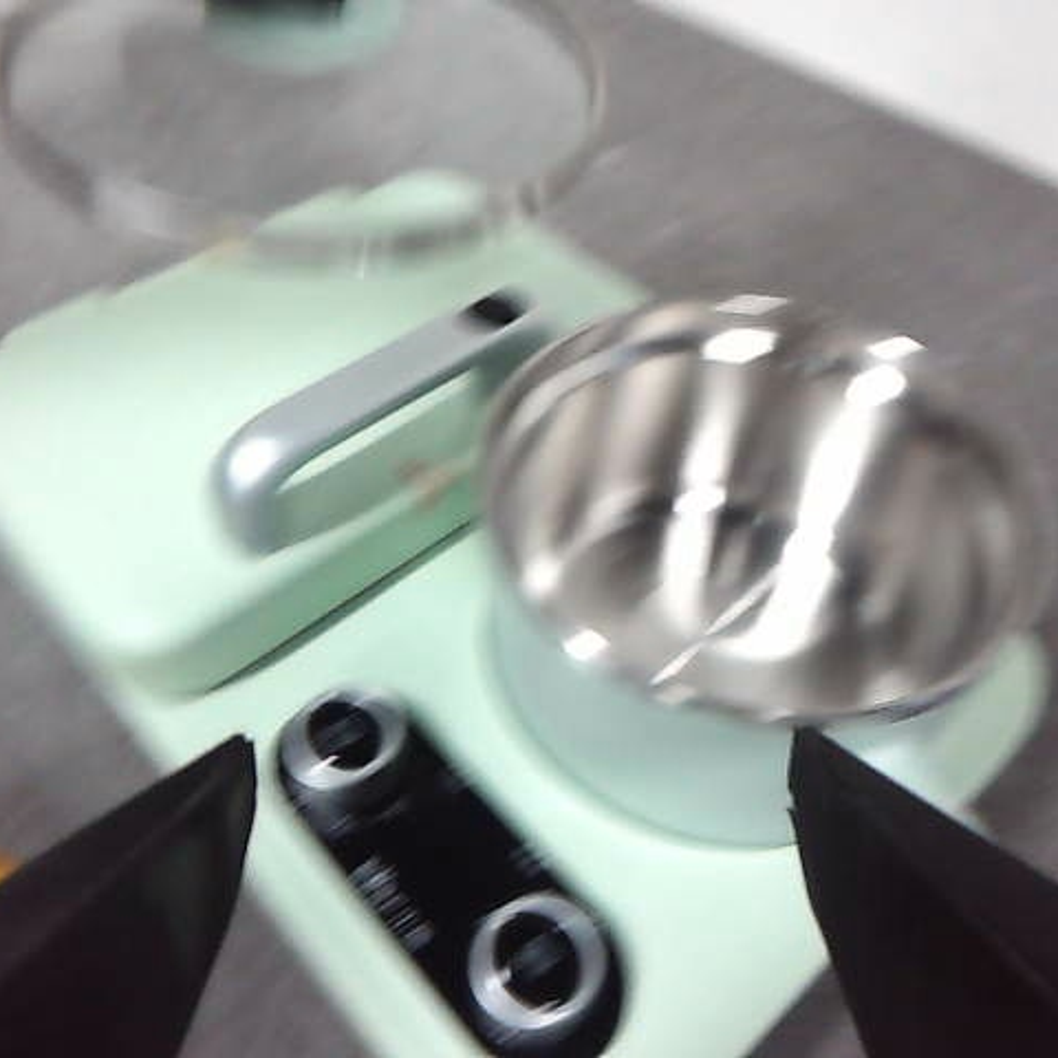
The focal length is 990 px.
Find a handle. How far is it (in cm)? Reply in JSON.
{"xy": [501, 325], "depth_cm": 34.5}
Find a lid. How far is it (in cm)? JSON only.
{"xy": [276, 98], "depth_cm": 67.9}
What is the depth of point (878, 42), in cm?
69.6
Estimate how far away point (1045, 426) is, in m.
0.501
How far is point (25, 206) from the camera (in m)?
0.588
